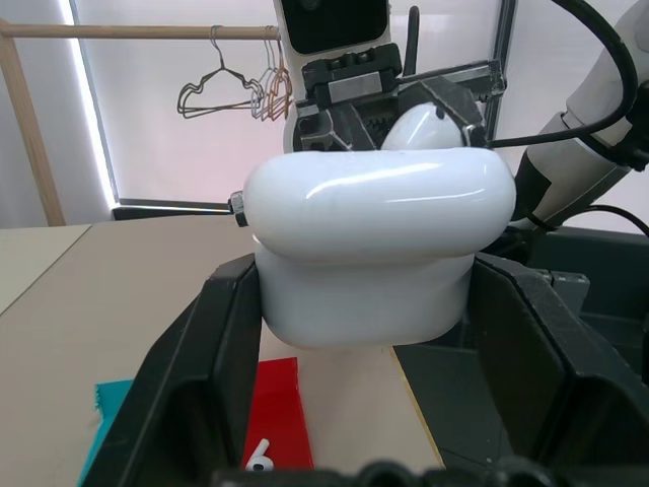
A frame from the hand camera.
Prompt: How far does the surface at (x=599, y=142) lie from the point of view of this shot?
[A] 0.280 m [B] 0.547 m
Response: A

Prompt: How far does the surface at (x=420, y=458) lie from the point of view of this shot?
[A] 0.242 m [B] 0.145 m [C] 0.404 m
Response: A

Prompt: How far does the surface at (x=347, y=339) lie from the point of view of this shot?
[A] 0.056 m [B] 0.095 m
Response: B

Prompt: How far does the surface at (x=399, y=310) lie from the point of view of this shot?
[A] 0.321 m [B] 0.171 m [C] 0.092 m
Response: C

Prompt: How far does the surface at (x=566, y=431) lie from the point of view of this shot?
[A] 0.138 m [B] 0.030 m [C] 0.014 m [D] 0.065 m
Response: D

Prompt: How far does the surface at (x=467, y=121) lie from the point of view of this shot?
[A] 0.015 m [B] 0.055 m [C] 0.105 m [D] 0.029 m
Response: C

